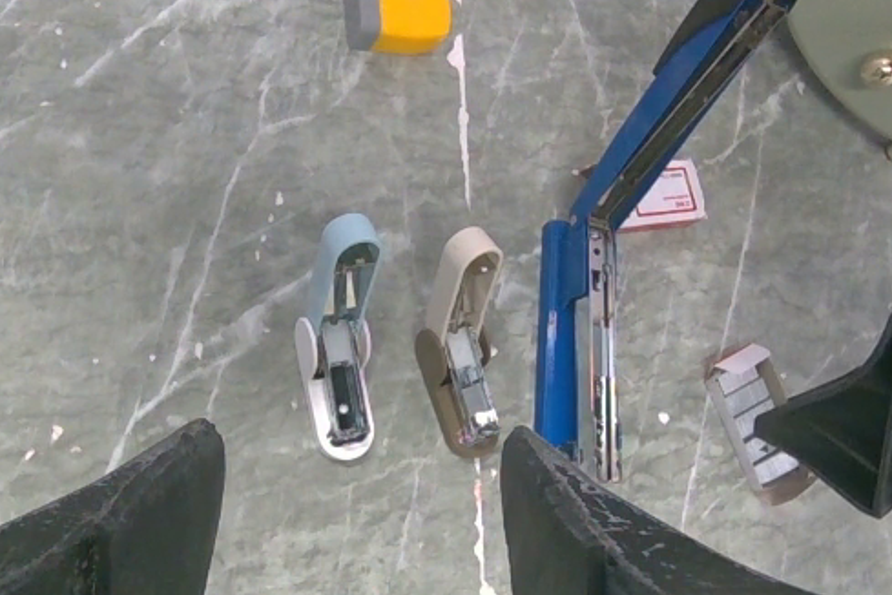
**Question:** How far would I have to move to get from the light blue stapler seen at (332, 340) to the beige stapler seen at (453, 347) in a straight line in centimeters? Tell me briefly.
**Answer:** Roughly 5.9 cm in a straight line.

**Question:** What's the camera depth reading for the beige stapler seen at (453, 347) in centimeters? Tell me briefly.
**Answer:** 37.1 cm or so.

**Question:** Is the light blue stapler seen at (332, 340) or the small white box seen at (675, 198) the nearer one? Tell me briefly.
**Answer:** The light blue stapler is closer to the camera.

